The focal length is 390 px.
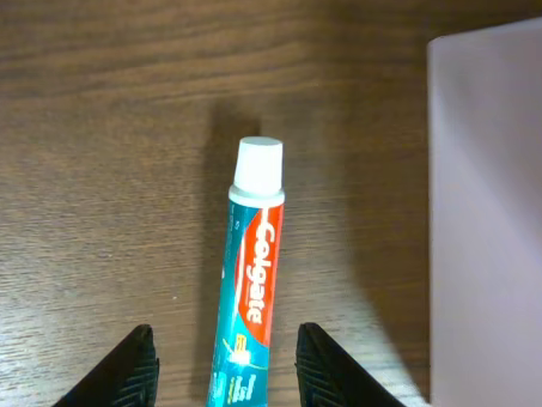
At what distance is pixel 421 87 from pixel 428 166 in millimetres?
33

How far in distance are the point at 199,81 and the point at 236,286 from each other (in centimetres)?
7.9

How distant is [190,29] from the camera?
0.465 ft

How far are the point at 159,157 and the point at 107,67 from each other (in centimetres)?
3.9

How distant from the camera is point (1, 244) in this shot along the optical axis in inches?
6.23

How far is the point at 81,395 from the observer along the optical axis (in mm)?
58

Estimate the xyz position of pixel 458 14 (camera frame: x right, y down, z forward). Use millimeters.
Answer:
(70, -71, 153)

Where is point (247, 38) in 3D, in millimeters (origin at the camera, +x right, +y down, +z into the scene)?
(-9, -62, 145)

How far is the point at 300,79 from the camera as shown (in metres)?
0.153

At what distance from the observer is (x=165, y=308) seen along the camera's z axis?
7.06 inches

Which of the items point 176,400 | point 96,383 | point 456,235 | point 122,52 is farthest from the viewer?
point 176,400

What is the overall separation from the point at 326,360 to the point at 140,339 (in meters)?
0.039

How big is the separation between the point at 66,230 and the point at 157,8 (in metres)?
0.098

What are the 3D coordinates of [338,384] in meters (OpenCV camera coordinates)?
(0.011, 0.030, 0.065)

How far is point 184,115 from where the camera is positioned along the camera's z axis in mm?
152

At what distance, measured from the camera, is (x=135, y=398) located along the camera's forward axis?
7.3 cm

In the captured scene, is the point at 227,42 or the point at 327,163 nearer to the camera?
the point at 227,42

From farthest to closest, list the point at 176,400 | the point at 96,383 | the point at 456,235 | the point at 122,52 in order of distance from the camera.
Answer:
the point at 176,400
the point at 456,235
the point at 122,52
the point at 96,383

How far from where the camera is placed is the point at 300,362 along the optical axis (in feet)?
0.300

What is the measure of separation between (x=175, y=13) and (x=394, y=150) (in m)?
0.102

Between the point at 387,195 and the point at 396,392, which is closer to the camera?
the point at 387,195

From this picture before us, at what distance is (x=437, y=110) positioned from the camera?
6.29 inches

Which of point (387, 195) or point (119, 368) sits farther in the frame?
point (387, 195)
